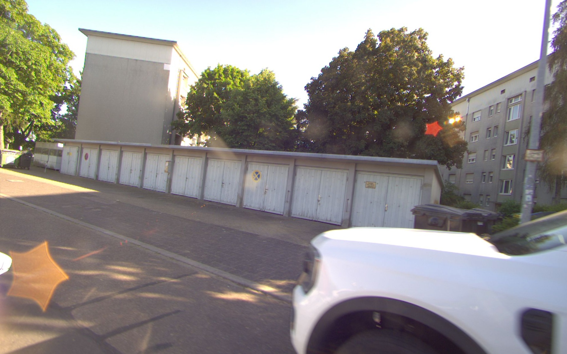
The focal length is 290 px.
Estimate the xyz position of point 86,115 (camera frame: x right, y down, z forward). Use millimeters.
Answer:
(-24324, -8237, 35682)

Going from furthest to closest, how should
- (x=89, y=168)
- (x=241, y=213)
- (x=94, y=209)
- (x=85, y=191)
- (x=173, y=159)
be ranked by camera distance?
(x=89, y=168) → (x=173, y=159) → (x=85, y=191) → (x=241, y=213) → (x=94, y=209)

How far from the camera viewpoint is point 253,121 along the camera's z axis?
27.2 meters

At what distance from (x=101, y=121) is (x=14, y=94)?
335 inches

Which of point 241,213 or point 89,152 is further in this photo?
point 89,152

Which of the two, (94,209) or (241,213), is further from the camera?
(241,213)

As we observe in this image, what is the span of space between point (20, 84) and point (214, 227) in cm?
2579

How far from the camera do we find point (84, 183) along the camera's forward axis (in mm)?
18958

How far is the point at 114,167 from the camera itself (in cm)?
2109

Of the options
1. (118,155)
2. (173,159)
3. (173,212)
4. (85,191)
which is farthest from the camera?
(118,155)

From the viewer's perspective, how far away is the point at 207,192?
16.2 m

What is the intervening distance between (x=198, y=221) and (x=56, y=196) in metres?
6.54

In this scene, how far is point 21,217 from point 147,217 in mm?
2905

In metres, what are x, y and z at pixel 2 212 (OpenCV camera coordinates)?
(-6.89, 0.66, 7.10)

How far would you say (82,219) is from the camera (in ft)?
25.5

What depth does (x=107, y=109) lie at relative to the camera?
35753mm

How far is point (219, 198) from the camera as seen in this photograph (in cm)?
1567

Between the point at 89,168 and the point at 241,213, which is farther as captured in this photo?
the point at 89,168

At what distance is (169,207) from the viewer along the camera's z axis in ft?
40.1

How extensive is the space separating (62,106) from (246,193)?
54.7 m

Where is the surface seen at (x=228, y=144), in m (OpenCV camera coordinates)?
(-5.20, -3.59, 27.07)

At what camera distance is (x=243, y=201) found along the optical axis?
14.8 meters

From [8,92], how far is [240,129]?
714 inches
